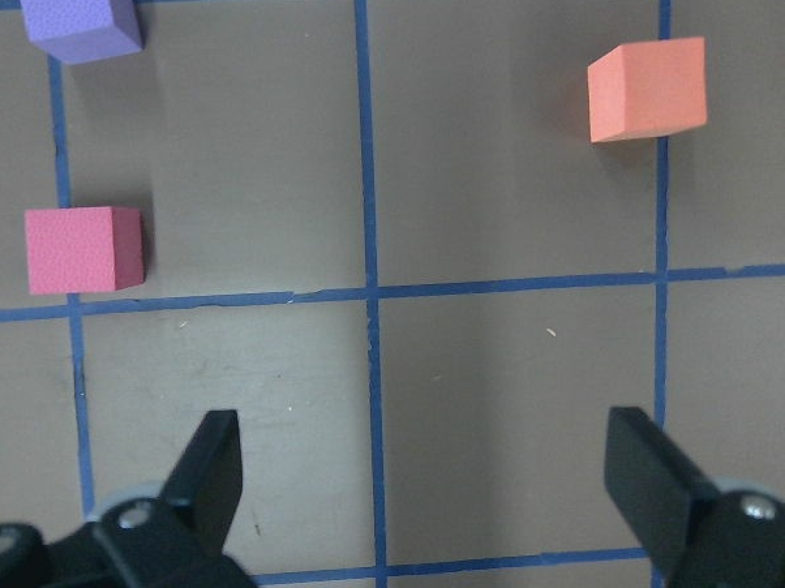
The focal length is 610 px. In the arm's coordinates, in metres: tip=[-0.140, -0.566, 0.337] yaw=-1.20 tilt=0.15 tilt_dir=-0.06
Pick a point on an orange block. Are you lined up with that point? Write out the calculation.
Orange block: pixel (647, 86)
Spot straight below the gripper: (377, 289)
Offset right in the picture ≈ 0.191 m
Offset up in the picture ≈ 0.148 m
Picture right, in the arm's axes = (cos(yaw), sin(yaw)) = (cos(-1.20), sin(-1.20)) = (0.362, -0.932)
Picture up, in the arm's axes = (-sin(yaw), cos(yaw)) = (0.932, 0.362)
Move = offset right * picture right + offset up * picture up = 0.191 * (0.362, -0.932) + 0.148 * (0.932, 0.362) = (0.207, -0.124) m
Goal = tip + move = (-0.140, -0.566) + (0.207, -0.124) = (0.067, -0.690) m
Length of the move = sqrt(0.207^2 + (-0.124)^2) = 0.241 m
Lined up (within 0.02 m)? 0.241 >= 0.02, so no
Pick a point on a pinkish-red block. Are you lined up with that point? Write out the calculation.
Pinkish-red block: pixel (82, 249)
Spot straight below the gripper: (377, 289)
Offset right in the picture ≈ -0.208 m
Offset up in the picture ≈ 0.038 m
Picture right, in the arm's axes = (cos(yaw), sin(yaw)) = (cos(-1.20), sin(-1.20)) = (0.362, -0.932)
Picture up, in the arm's axes = (-sin(yaw), cos(yaw)) = (0.932, 0.362)
Move = offset right * picture right + offset up * picture up = -0.208 * (0.362, -0.932) + 0.038 * (0.932, 0.362) = (-0.040, 0.208) m
Goal = tip + move = (-0.140, -0.566) + (-0.040, 0.208) = (-0.180, -0.358) m
Length of the move = sqrt((-0.040)^2 + 0.208^2) = 0.212 m
Lined up (within 0.02 m)? 0.212 >= 0.02, so no
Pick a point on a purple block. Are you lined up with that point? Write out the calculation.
Purple block: pixel (78, 13)
Spot straight below the gripper: (377, 289)
Offset right in the picture ≈ -0.201 m
Offset up in the picture ≈ 0.197 m
Picture right, in the arm's axes = (cos(yaw), sin(yaw)) = (cos(-1.20), sin(-1.20)) = (0.362, -0.932)
Picture up, in the arm's axes = (-sin(yaw), cos(yaw)) = (0.932, 0.362)
Move = offset right * picture right + offset up * picture up = -0.201 * (0.362, -0.932) + 0.197 * (0.932, 0.362) = (0.111, 0.259) m
Goal = tip + move = (-0.140, -0.566) + (0.111, 0.259) = (-0.029, -0.307) m
Length of the move = sqrt(0.111^2 + 0.259^2) = 0.282 m
Lined up (within 0.02 m)? 0.282 >= 0.02, so no
